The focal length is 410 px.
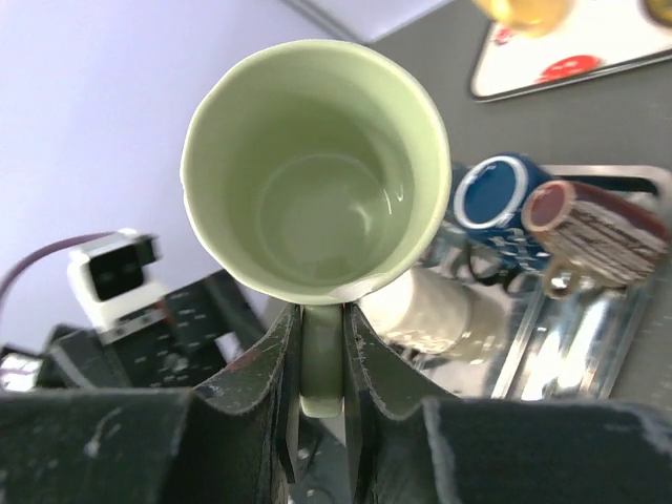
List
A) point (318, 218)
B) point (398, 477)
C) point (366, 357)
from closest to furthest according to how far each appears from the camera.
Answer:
point (398, 477)
point (366, 357)
point (318, 218)

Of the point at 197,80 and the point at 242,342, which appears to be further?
the point at 197,80

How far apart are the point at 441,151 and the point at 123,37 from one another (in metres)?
0.82

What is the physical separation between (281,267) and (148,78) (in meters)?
0.76

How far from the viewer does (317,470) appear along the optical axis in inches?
21.85

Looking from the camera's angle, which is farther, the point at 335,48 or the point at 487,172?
the point at 487,172

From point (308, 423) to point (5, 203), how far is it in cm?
61.9

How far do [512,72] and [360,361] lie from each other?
1.718 feet

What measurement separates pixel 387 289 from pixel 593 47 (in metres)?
0.33

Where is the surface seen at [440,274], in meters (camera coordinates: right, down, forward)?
(0.126, 0.023, 0.494)

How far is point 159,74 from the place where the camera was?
766 millimetres

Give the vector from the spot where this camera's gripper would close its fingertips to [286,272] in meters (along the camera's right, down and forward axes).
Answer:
(-0.016, -0.013, 0.016)

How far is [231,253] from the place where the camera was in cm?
13.8

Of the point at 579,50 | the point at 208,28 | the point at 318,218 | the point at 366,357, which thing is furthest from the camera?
the point at 208,28

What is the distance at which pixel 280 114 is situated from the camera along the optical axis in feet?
0.49

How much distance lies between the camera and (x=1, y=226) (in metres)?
0.69

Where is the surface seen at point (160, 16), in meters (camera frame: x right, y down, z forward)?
(-0.326, -0.443, 0.753)

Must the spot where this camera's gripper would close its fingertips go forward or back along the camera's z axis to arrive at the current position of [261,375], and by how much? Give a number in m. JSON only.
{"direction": "back", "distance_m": 0.066}

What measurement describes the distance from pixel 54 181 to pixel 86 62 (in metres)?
0.21

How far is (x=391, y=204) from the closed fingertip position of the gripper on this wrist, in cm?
5.2

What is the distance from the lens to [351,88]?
0.14 m

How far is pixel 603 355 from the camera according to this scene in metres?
0.32

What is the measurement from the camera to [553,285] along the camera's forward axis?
13.33 inches

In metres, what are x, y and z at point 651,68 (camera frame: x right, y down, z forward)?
(0.285, -0.169, 0.368)

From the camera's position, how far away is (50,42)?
68.3 cm

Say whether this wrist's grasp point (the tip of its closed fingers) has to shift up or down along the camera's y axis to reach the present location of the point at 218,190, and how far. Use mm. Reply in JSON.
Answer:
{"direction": "up", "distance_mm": 43}

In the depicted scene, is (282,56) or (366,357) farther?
(282,56)
